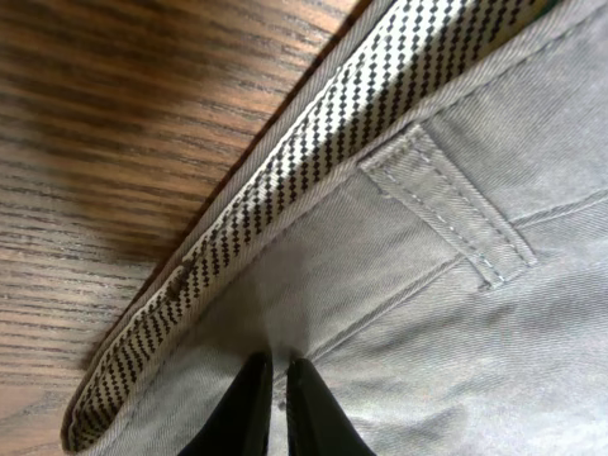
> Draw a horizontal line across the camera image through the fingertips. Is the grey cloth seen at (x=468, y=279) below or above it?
above
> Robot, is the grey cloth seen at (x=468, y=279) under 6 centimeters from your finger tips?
yep
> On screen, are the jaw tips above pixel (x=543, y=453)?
yep
